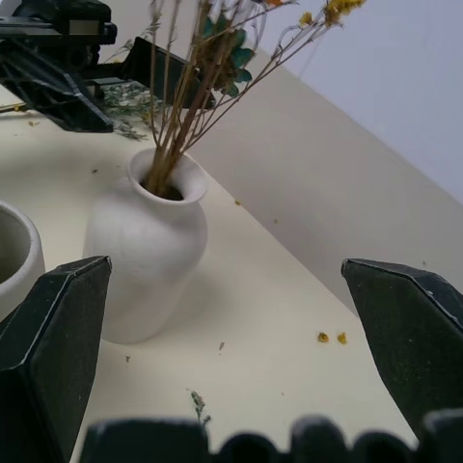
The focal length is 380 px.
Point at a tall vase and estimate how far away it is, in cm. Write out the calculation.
Location: (152, 236)
Edges: (86, 236), (200, 259)
Size in the image = sqrt((200 - 86)^2 + (259 - 236)^2) = 116 px
Physical size ≈ 7.3 cm
Depth = focal length * physical size / size in the image = 380 * 7.3 / 116 = 23.9 cm
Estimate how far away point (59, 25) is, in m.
0.21
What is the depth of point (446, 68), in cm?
54.4
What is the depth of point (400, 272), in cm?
7.8
